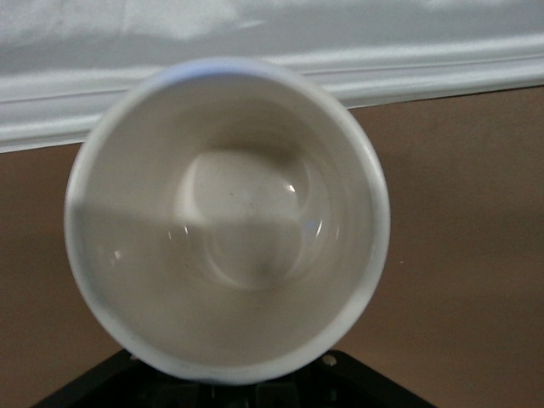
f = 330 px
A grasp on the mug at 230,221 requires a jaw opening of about 3.8 in.
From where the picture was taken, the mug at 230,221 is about 7.2 in away.
